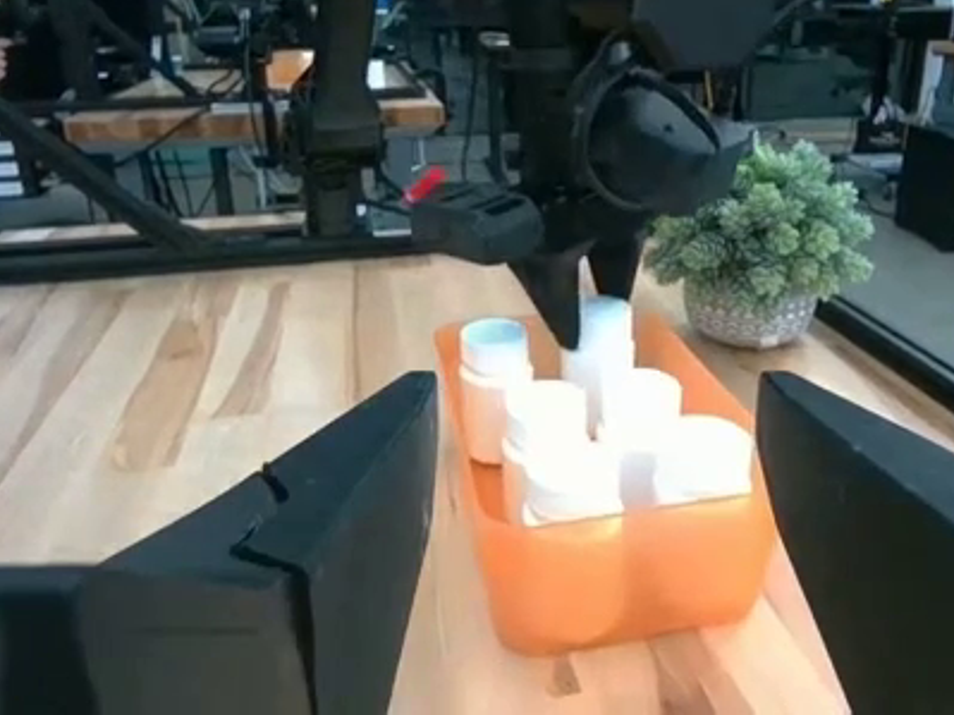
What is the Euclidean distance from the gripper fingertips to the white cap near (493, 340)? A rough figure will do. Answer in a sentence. I estimate 0.29 metres.
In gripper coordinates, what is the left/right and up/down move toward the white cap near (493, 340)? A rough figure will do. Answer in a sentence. It's 0.03 metres to the left and 0.11 metres down in the gripper's frame.
